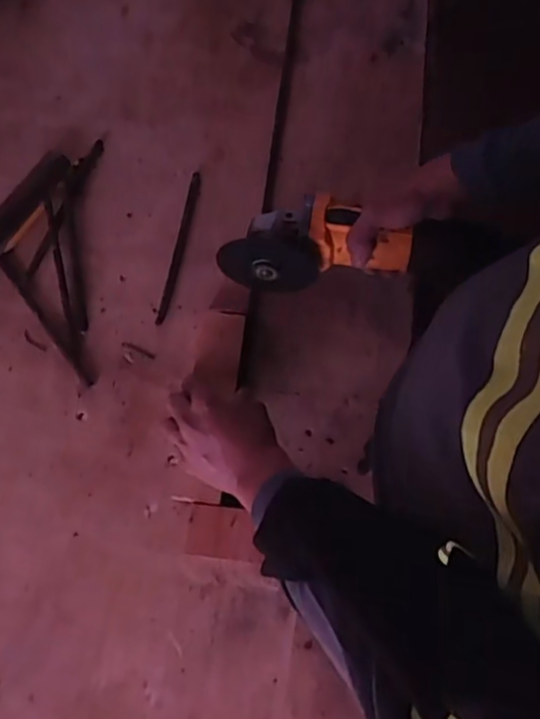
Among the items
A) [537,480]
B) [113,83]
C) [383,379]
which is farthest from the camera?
[113,83]

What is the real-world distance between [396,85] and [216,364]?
1.396 ft

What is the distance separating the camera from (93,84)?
78.3 cm

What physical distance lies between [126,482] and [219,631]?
0.169 metres

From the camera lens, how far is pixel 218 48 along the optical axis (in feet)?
2.587

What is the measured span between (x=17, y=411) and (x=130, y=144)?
355 millimetres

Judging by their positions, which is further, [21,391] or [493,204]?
[21,391]

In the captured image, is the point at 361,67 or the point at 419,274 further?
the point at 361,67

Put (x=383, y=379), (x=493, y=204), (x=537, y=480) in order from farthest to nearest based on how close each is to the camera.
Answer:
1. (x=383, y=379)
2. (x=493, y=204)
3. (x=537, y=480)

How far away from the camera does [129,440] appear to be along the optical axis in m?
0.685

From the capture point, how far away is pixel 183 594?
0.649 meters

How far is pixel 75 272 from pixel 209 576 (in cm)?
36.2

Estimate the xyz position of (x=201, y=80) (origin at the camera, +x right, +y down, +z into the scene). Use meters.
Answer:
(-0.091, -0.375, 0.785)

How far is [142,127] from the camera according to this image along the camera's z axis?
2.528ft

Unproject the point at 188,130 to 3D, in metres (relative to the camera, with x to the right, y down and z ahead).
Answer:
(-0.105, -0.297, 0.766)

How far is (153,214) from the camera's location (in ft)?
2.418

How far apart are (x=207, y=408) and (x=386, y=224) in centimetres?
24.3

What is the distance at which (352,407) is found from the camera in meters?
0.694

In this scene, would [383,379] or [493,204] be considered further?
[383,379]

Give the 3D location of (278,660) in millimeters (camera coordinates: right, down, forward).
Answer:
(7, 281, 641)

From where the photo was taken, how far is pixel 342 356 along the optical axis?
0.717 meters

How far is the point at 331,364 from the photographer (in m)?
0.714

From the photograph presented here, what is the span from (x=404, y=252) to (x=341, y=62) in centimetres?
33.3
